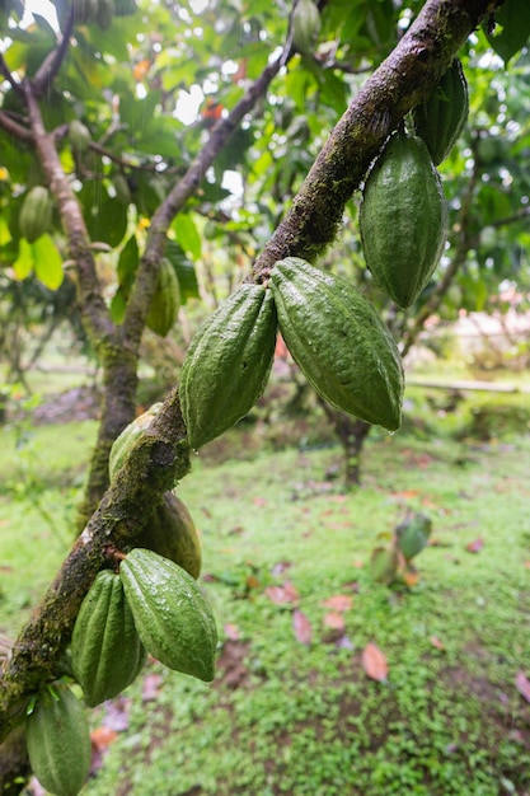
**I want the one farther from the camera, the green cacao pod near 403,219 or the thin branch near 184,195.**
the thin branch

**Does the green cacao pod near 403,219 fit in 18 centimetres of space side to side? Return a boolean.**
true

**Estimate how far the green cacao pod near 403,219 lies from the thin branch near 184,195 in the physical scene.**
approximately 63.4 centimetres

